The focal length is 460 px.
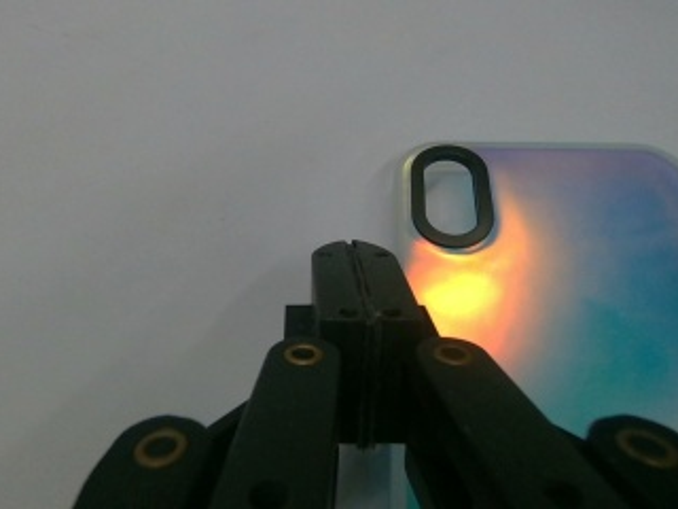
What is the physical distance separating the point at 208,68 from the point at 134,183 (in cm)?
5.4

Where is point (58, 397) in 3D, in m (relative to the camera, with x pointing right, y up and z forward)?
(-0.067, -0.034, 0.103)

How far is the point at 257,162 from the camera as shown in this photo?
0.140 meters

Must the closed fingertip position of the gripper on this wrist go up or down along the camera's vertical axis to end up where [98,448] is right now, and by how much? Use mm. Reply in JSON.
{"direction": "down", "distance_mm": 36}

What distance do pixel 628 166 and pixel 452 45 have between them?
7.0cm

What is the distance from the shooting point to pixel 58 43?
172 millimetres

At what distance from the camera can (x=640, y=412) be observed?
97mm

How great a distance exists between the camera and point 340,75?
0.520 feet

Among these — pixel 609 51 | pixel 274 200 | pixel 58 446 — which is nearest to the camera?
pixel 58 446

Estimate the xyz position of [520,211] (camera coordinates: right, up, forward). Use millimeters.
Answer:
(49, 12, 129)

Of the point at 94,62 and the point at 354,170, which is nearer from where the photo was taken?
the point at 354,170

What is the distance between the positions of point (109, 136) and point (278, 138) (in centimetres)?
5.7

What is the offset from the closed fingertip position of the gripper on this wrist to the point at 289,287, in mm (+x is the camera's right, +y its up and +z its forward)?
(-13, -1, 4)

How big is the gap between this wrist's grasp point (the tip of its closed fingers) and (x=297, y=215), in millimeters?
27

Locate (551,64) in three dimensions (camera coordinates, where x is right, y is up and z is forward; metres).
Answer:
(0.071, 0.063, 0.159)

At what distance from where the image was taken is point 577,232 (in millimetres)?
125

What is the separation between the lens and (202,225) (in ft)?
0.419

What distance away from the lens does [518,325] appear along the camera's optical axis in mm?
105

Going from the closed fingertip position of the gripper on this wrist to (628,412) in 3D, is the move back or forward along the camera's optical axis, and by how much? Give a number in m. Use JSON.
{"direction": "back", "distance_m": 0.018}

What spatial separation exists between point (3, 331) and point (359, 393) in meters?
0.099

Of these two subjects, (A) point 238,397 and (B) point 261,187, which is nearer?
(A) point 238,397

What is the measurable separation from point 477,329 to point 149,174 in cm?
10.4

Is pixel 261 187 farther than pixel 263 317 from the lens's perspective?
Yes

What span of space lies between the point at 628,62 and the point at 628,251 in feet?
0.247

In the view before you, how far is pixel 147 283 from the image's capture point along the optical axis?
4.68 inches

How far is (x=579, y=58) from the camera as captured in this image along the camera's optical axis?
160 millimetres

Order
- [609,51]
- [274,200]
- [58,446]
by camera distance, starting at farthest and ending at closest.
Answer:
[609,51]
[274,200]
[58,446]
